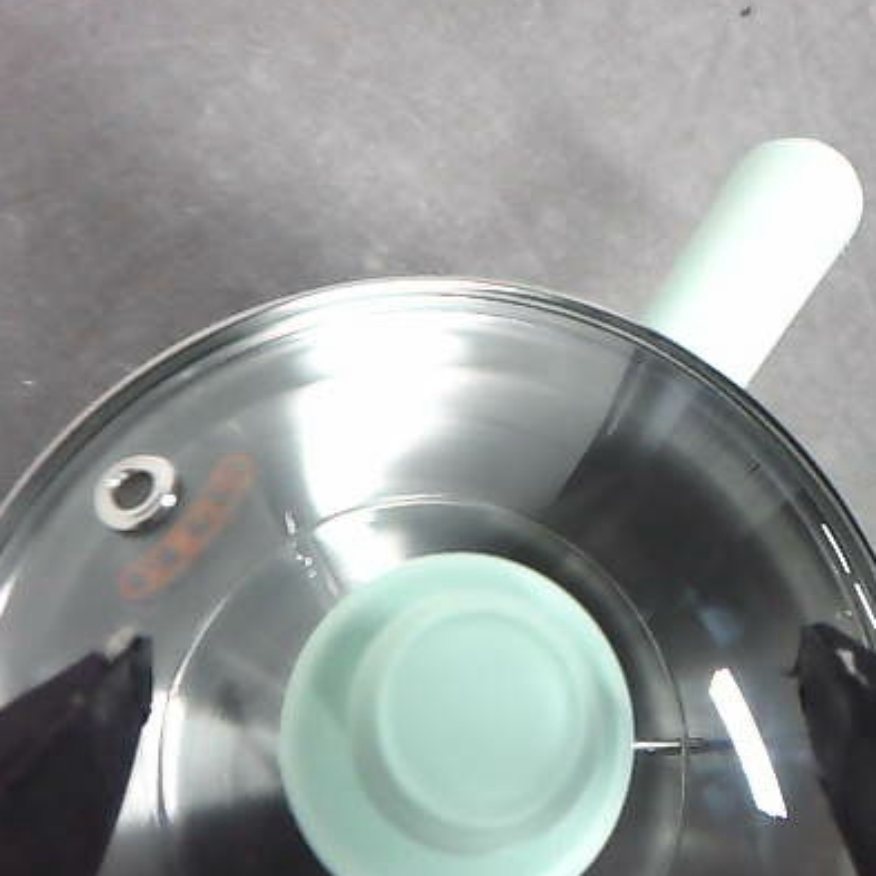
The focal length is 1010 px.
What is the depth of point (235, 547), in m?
0.17
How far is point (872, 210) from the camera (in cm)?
37.9
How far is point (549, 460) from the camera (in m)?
0.18
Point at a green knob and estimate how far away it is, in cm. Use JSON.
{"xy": [460, 738], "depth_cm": 12.0}
